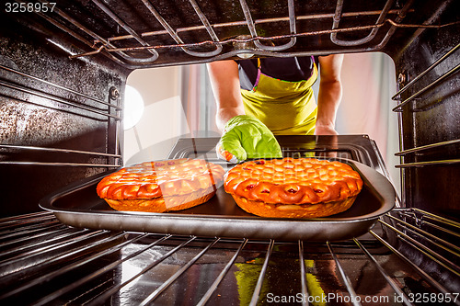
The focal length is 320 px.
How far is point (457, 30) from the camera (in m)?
0.395
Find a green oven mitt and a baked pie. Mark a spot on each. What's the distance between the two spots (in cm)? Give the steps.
Green oven mitt: pixel (247, 141), depth: about 61.9 cm
Baked pie: pixel (293, 187), depth: about 44.2 cm
Gap in the image plane: about 8.9 cm
Depth gap = 61.9 - 44.2 = 17.7 cm
Straight-line distance = sqrt(gap in the image plane^2 + depth gap^2) = sqrt(8.9^2 + 17.7^2) = 19.8 cm
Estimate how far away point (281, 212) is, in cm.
43.8
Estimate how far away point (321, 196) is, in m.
0.429
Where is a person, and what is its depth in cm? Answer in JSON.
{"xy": [272, 102], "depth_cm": 101.4}
